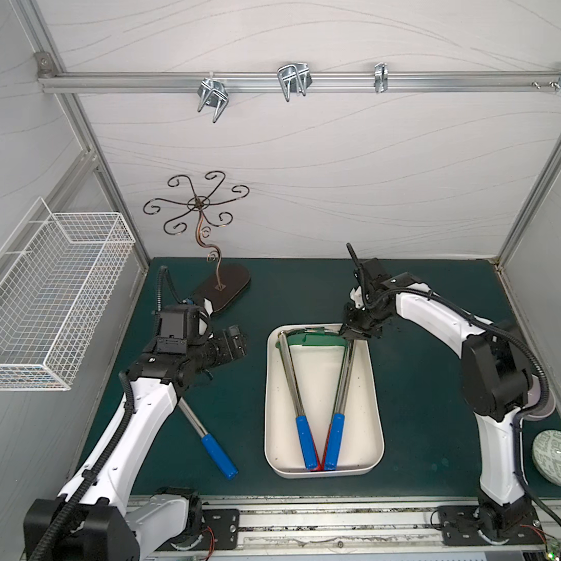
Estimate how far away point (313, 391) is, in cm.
94.1
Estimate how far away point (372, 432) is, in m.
0.88
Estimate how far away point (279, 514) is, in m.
0.78
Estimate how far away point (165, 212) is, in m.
0.91
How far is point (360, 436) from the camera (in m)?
0.88
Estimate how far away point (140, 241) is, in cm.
118.0
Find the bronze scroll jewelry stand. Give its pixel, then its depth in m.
(210, 195), 0.948 m
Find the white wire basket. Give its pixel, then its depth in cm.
(32, 319), 70.0 cm
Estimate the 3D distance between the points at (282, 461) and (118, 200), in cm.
82.3
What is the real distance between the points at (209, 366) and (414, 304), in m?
0.40
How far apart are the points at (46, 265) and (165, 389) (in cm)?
44.3
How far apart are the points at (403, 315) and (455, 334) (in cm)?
13.7
